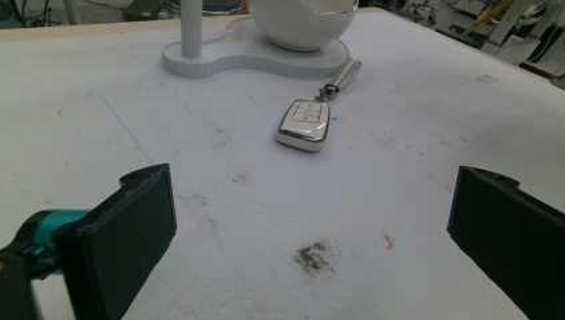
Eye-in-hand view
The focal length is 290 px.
i need the depth for the spot at pixel column 58, row 202
I need it in meters. Number only.
0.161

Determine whether the spot at pixel column 56, row 169 is positioned farther from the camera than the spot at pixel column 475, row 160.
Nope

what is distance of the spot at pixel column 534, row 189 to the camera
I need it in meters. Number only.
0.263

Tell me the distance from the camera to the spot at pixel column 133, row 260. I need it in meters. Number only.
0.069

How far does the spot at pixel column 58, row 202 sit from the spot at pixel column 155, row 122 (meters)? Number only.
0.091

If you measured from the camera, would the spot at pixel column 155, row 122 or the spot at pixel column 205, row 214 be closer?
spot at pixel column 205, row 214

how far the spot at pixel column 205, row 214 from the spot at pixel column 133, row 260
I need it in meters. Number only.
0.106

